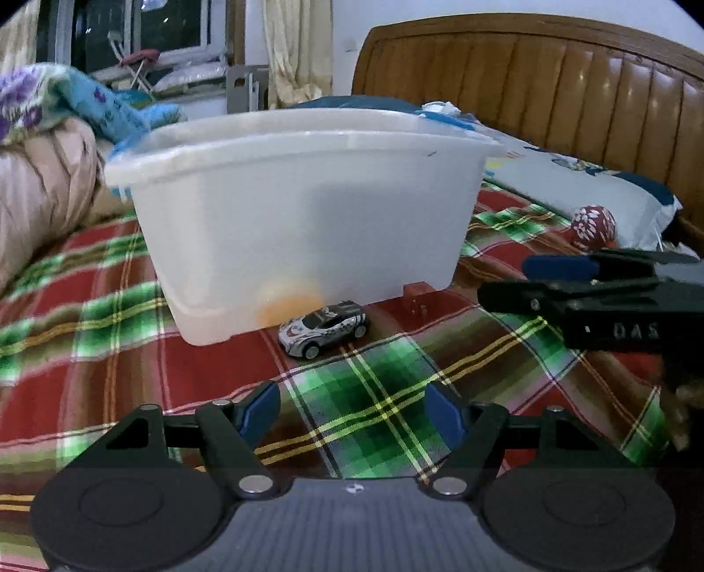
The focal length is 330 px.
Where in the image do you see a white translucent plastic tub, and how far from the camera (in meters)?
(303, 211), 0.179 meters

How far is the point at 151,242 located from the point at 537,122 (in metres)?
0.978

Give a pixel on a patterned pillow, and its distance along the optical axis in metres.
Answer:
(585, 180), 0.458 metres

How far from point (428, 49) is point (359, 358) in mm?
1313

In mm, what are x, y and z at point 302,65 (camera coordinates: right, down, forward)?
(-292, -1491, 1547)

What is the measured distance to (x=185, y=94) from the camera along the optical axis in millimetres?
1488

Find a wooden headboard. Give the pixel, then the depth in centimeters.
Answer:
[550, 87], 62.6 centimeters

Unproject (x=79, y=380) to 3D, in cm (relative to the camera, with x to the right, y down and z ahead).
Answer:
(-19.1, 4.7, 16.8)

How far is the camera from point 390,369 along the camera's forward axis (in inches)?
7.69

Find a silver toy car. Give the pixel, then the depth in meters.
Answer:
[323,328], 0.198 meters

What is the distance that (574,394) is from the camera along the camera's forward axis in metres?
0.183

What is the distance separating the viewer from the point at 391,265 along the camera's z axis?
9.21 inches

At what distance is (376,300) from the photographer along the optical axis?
0.827ft

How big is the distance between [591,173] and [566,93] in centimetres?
35.3

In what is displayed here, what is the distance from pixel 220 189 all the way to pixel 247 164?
1.9cm

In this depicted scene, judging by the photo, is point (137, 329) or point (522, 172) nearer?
point (137, 329)

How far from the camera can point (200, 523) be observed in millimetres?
45

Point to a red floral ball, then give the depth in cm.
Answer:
(594, 225), 32.9 cm

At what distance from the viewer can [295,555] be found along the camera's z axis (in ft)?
0.135

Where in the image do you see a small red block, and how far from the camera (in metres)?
[416,293], 0.238 metres

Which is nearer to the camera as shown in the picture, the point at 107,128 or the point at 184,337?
the point at 184,337

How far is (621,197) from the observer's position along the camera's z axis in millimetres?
396

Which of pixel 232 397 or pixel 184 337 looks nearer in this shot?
pixel 232 397
